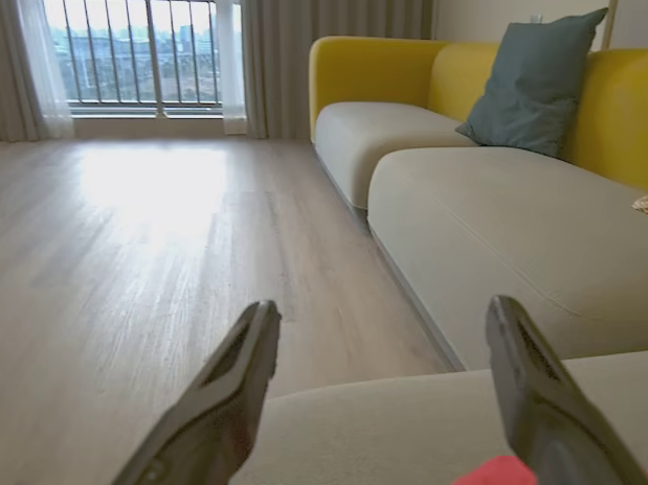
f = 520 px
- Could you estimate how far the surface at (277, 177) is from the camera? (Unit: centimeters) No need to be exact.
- Approximately 255 cm.
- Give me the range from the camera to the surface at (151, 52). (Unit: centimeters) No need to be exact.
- Approximately 349 cm.
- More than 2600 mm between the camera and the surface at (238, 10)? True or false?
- True.
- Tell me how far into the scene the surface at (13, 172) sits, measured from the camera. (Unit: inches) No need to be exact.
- Approximately 102 in.
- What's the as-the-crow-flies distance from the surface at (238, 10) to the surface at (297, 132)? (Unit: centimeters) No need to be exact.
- Approximately 87 cm.
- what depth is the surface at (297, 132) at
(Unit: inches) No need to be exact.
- Approximately 143 in.
